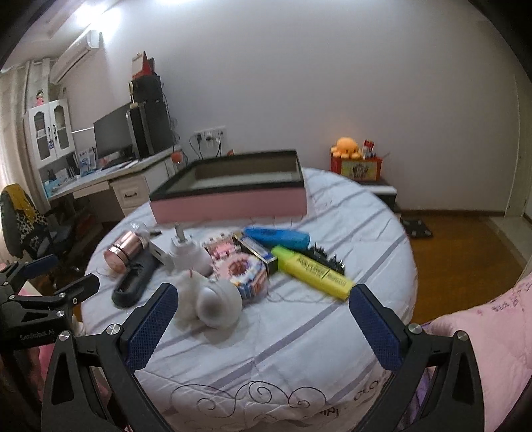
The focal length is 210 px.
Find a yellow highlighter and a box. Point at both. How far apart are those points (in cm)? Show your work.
Yellow highlighter: pixel (292, 263), depth: about 22.0 cm
Box: pixel (263, 183), depth: about 30.9 cm
Gap in the image plane: about 11.1 cm
Depth gap = 30.9 - 22.0 = 8.9 cm
Total distance = sqrt(gap in the image plane^2 + depth gap^2) = sqrt(11.1^2 + 8.9^2) = 14.2 cm
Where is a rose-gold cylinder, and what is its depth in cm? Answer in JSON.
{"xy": [126, 246], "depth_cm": 25.2}
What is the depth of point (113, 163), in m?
1.327
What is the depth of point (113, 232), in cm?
35.4
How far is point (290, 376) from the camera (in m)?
0.125
